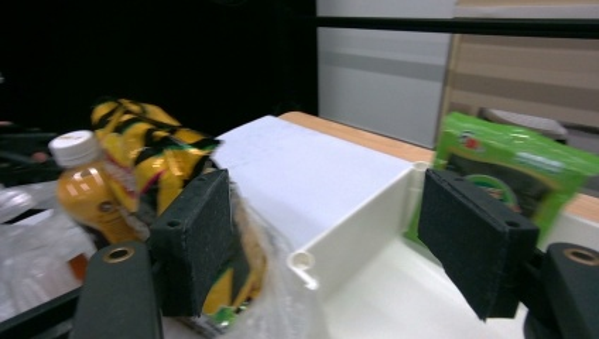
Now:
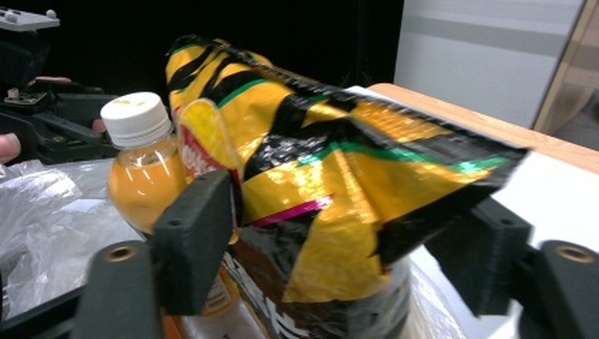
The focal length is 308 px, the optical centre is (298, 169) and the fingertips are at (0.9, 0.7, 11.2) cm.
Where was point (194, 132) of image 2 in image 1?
[109, 151]
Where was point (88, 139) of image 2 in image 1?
[28, 164]
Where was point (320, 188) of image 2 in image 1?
[161, 166]
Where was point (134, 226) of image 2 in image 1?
[78, 221]
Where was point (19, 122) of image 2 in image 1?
out of view
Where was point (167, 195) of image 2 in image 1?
[99, 194]
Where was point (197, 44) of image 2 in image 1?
[111, 100]
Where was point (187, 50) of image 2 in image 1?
[104, 105]
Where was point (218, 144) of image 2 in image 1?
[121, 156]
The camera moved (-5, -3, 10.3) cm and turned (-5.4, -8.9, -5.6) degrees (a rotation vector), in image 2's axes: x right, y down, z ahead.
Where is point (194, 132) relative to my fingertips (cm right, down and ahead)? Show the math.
Match in image 1: (109, 151)
Lens distortion: small
Without the rotation = (109, 151) rotated by (5.4, 8.9, 5.6) degrees = (171, 109)
Parallax in x = 171 - 194 = -23 px
Pixels from centre = 171 - 298 = -127 px
Depth = (focal length * move right - pixels from centre * move ahead) / parallax = (308 * (-5) - (-127) * 10.3) / (-23) = (-1540 - (-1308.1)) / (-23) = -231.9 / (-23) = 10.1 cm
Right of the camera = (x - centre x) * depth / focal length = (194 - 298) * 10.1 / 308 = -3.4 cm
Down from the camera = (y - centre y) * depth / focal length = (132 - 169) * 10.1 / 308 = -1.2 cm
Offset = (right, down, depth) - fingertips = (-3.4, -1.2, 10.1) - (0.9, 0.7, 11.2) = (-4.3, -1.9, -1.1) cm
Between the fingers? no
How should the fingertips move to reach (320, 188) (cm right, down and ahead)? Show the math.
Match in image 1: (161, 166)
Lens distortion: small
Without the rotation = (161, 166) rotated by (5.4, 8.9, 5.6) degrees = (216, 127)
Parallax in x = 216 - 320 = -104 px
Pixels from centre = 216 - 298 = -82 px
Depth = (focal length * move right - pixels from centre * move ahead) / parallax = (308 * (-5) - (-82) * 10.3) / (-104) = (-1540 - (-844.6)) / (-104) = -695.4 / (-104) = 6.7 cm
Right of the camera = (x - centre x) * depth / focal length = (320 - 298) * 6.7 / 308 = 0.5 cm
Down from the camera = (y - centre y) * depth / focal length = (188 - 169) * 6.7 / 308 = 0.4 cm
Offset = (right, down, depth) - fingertips = (0.5, 0.4, 6.7) - (0.9, 0.7, 11.2) = (-0.4, -0.3, -4.5) cm
Between the fingers? maybe
